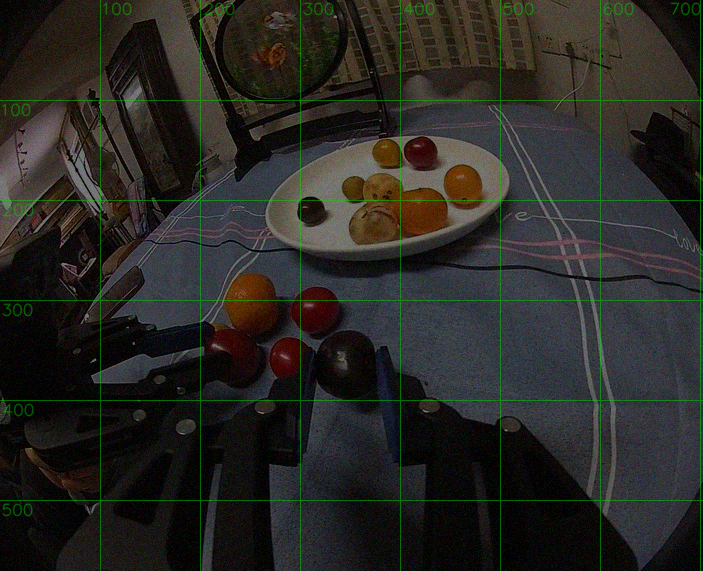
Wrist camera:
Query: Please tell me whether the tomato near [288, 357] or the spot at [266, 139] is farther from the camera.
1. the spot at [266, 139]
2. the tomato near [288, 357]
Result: 1.
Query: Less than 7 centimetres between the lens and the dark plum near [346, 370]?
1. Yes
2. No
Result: 2.
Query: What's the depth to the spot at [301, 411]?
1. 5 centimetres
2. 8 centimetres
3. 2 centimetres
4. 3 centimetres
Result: 2.
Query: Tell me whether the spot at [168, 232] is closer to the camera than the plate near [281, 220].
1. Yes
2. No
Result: 2.
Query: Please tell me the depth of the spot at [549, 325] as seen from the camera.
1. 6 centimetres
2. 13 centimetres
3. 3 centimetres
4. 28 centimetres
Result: 2.
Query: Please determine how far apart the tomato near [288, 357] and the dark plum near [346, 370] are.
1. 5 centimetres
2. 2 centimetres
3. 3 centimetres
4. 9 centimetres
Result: 1.
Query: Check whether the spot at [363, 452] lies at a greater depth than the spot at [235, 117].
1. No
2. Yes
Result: 1.
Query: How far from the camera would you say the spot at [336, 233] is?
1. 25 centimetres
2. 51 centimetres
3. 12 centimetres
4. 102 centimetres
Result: 1.
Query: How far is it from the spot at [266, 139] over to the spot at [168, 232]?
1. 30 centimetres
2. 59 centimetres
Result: 1.
